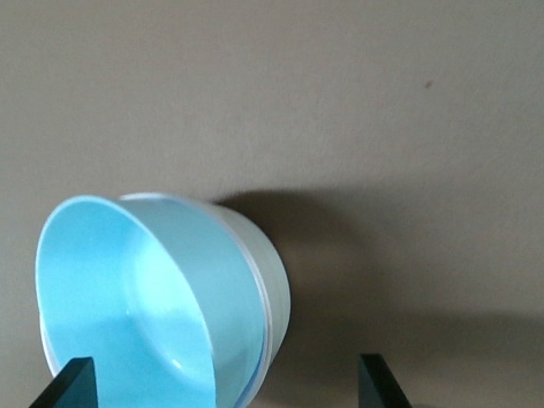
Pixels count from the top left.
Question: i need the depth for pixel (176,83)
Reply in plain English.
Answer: About 25.8 centimeters.

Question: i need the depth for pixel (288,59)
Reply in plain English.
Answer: About 22.6 centimeters.

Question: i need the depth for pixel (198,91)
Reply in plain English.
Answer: About 25.1 centimeters.

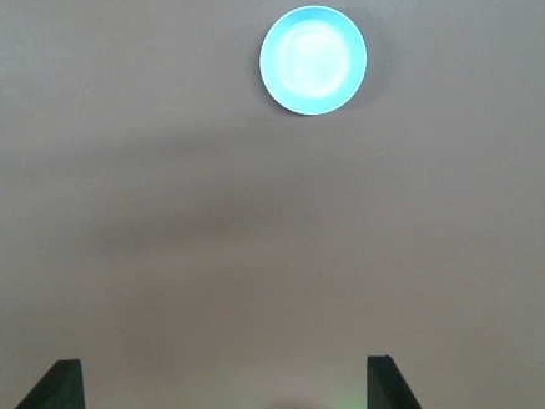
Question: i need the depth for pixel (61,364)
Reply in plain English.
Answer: About 15.0 centimeters.

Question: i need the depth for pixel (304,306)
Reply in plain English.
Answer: About 68.3 centimeters.

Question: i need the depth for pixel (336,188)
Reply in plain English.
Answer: About 62.9 centimeters.

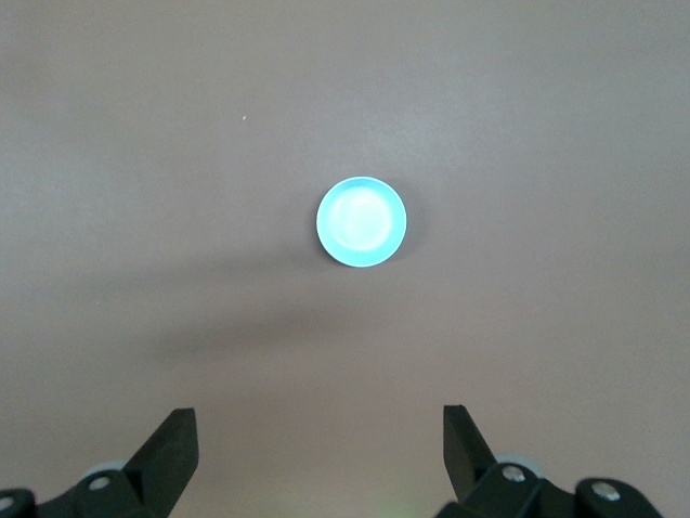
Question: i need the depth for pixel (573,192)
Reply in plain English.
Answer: About 59.8 centimeters.

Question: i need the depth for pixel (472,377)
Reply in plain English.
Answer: About 64.0 centimeters.

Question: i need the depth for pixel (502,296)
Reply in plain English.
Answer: About 62.1 centimeters.

